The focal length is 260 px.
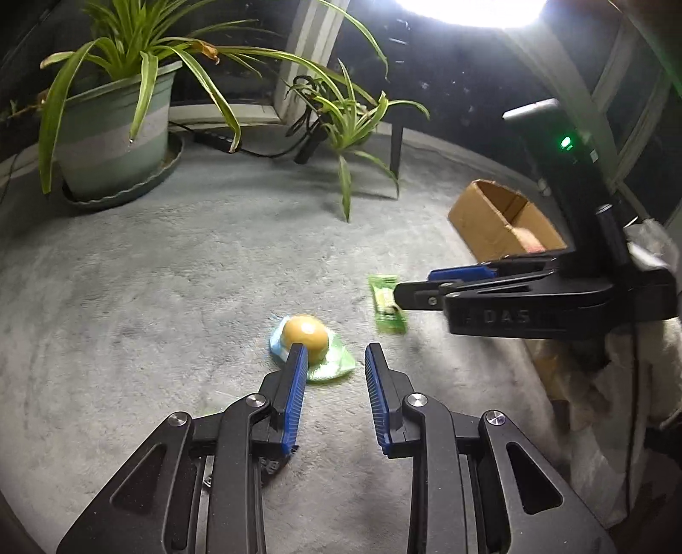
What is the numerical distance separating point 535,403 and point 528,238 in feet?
0.620

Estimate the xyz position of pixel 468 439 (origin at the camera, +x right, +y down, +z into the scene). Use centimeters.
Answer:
(4.0, 4.8, 6.2)

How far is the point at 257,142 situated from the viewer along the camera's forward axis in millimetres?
284

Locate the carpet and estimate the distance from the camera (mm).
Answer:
(149, 277), 148 mm

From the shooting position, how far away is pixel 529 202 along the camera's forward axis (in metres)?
0.315

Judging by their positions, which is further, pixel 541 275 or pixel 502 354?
pixel 502 354

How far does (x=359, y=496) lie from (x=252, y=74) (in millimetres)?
477

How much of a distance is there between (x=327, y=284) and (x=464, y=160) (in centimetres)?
51.9

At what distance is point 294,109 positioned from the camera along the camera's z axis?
1.022ft

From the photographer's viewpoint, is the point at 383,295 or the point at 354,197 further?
the point at 354,197

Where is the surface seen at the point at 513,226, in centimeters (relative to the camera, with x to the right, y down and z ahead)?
(28.8, -9.3, 34.7)

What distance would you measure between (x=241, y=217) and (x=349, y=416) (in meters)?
0.171

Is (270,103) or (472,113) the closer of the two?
(270,103)

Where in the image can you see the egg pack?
[313, 347]

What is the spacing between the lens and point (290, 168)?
0.267m

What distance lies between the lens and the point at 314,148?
269 mm

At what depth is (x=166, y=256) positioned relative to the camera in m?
0.161

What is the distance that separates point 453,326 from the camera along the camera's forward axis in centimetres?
11.0

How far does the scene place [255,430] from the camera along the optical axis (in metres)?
0.068
